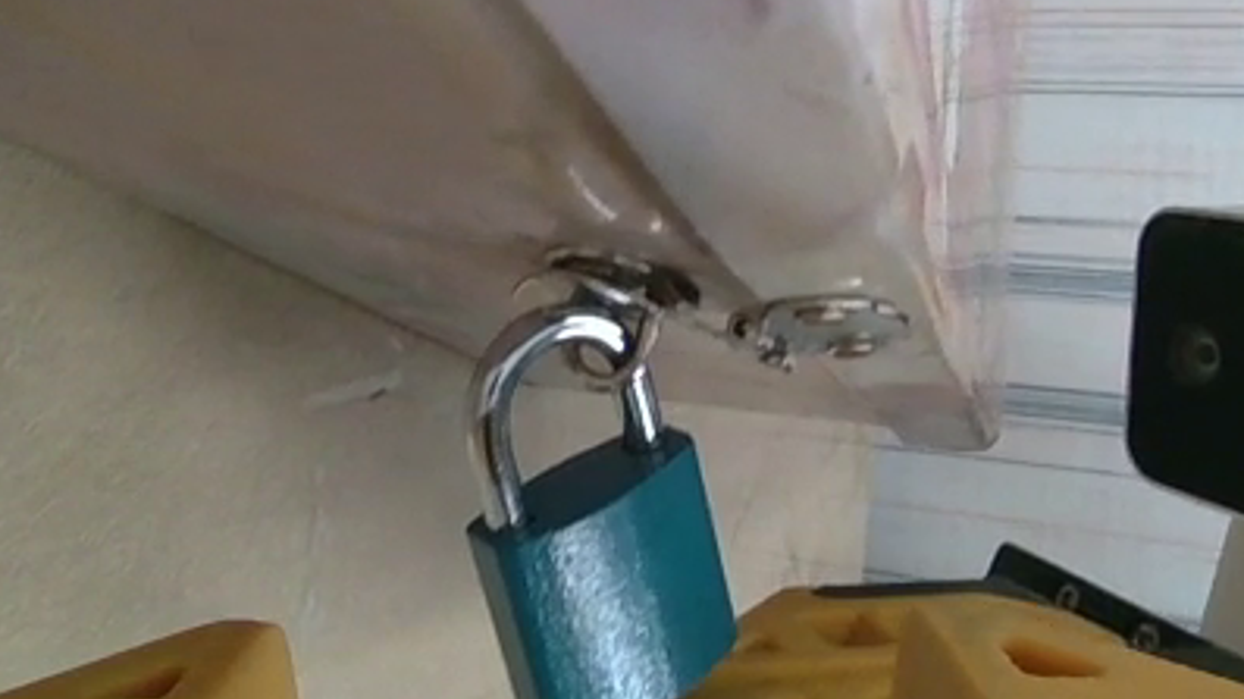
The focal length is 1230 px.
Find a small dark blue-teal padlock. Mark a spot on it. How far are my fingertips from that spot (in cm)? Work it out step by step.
Where the fingertips would meet: at (583, 663), depth: about 9.4 cm
Small dark blue-teal padlock: at (596, 556), depth: about 11.6 cm
Forward = object depth - fingertip depth = 11.6 - 9.4 = 2.2 cm
Right of the fingertips: about 0.1 cm
Down from the fingertips: about -0.2 cm
Distance = sqrt(forward^2 + right^2 + down^2) = sqrt(2.2^2 + 0.1^2 + (-0.2)^2) = 2.2 cm
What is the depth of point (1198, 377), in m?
0.17
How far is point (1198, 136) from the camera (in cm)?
66.6
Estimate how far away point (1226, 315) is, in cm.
16.9
